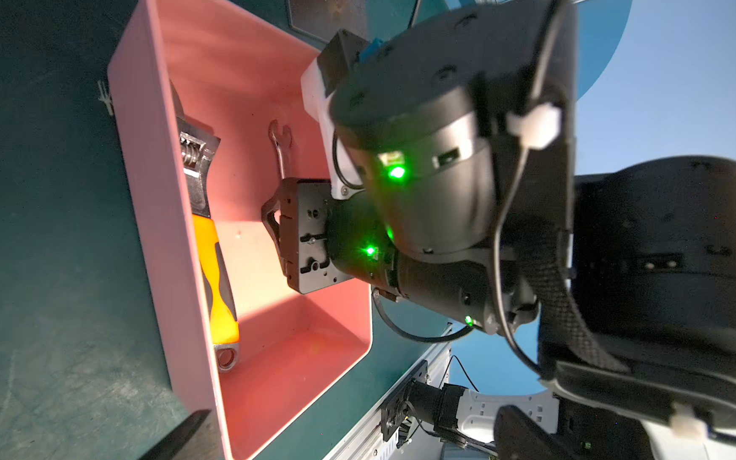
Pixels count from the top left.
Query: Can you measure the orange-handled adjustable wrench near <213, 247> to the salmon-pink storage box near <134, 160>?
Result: ~69 mm
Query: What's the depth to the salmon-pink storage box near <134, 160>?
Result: ~158 mm
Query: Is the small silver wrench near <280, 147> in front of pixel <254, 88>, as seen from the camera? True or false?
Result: false
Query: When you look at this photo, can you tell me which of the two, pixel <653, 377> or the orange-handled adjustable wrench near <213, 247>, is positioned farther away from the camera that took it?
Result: the orange-handled adjustable wrench near <213, 247>
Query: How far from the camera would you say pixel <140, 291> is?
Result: ~179 mm
